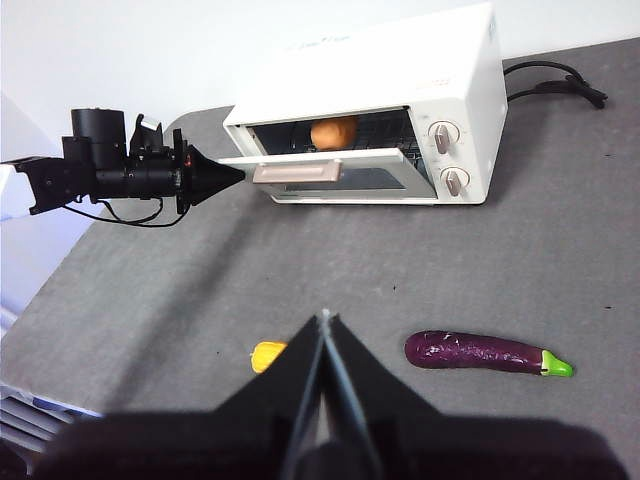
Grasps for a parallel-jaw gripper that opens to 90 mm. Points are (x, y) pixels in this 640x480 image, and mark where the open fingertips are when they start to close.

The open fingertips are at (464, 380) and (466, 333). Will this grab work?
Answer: Yes

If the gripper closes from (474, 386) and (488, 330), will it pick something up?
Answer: Yes

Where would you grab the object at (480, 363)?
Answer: [[458, 383], [493, 333]]

